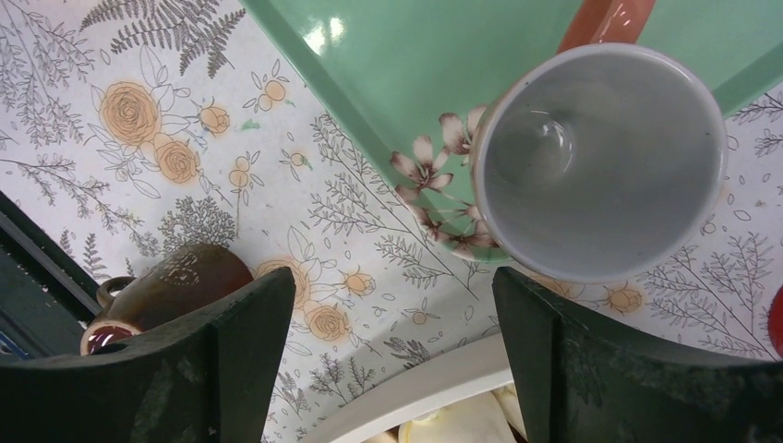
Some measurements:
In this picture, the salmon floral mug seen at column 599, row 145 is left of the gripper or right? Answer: right
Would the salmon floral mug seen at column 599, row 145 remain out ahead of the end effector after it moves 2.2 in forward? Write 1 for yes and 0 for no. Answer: 1
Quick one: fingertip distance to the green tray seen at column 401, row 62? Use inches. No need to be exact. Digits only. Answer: 5
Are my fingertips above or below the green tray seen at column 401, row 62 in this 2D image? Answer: below
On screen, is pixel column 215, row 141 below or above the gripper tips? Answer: above
